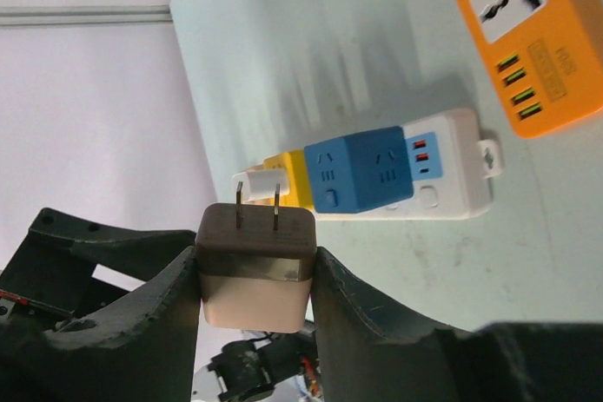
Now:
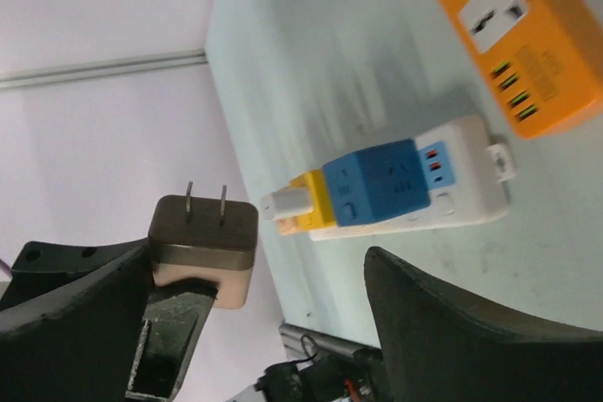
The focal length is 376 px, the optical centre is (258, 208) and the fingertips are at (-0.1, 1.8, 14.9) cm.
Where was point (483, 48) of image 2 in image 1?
[492, 37]
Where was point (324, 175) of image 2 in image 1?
[305, 158]
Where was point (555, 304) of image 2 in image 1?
[524, 300]
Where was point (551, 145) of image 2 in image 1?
[543, 145]
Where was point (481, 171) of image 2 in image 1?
[470, 166]
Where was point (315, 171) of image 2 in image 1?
[295, 152]
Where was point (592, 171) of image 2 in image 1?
[581, 176]
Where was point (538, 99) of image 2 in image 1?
[544, 98]
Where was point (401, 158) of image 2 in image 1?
[389, 146]
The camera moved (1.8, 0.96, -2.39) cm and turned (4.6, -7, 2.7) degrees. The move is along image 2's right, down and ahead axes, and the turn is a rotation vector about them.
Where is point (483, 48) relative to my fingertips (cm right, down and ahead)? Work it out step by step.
In image 1: (492, 37)
Lens distortion: small
Without the rotation = (492, 37) rotated by (-4.6, 7, -2.7) degrees = (543, 47)
Disparity in x = 543 − 483 = 60 px
Pixels from centre = 543 − 258 = 285 px
Depth = (focal length × move right − pixels from centre × move ahead) / disparity = (376 × 1.8 − 285 × (-2.39)) / 60 = (676.8 − (-681.15)) / 60 = 1357.95 / 60 = 22.6 cm
Right of the camera ≈ 13.7 cm
Down from the camera ≈ -9.9 cm
From the fingertips = (right, down, depth) − fingertips = (13.7, -9.9, 22.6) − (-0.1, 1.8, 14.9) = (13.8, -11.7, 7.7) cm
Between the fingers? no
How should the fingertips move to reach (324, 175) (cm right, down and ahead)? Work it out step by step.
In image 1: (305, 158)
Lens distortion: small
Without the rotation = (305, 158) rotated by (-4.6, 7, -2.7) degrees = (350, 184)
Disparity in x = 350 − 324 = 26 px
Pixels from centre = 350 − 258 = 92 px
Depth = (focal length × move right − pixels from centre × move ahead) / disparity = (376 × 1.8 − 92 × (-2.39)) / 26 = (676.8 − (-219.88)) / 26 = 896.68 / 26 = 34.5 cm
Right of the camera = (x − centre x) × depth / focal length = (324 − 258) × 34.5 / 376 = 6.1 cm
Down from the camera = (y − centre y) × depth / focal length = (175 − 208) × 34.5 / 376 = -3.0 cm
From the fingertips = (right, down, depth) − fingertips = (6.1, -3.0, 34.5) − (-0.1, 1.8, 14.9) = (6.2, -4.8, 19.6) cm
Between the fingers? no
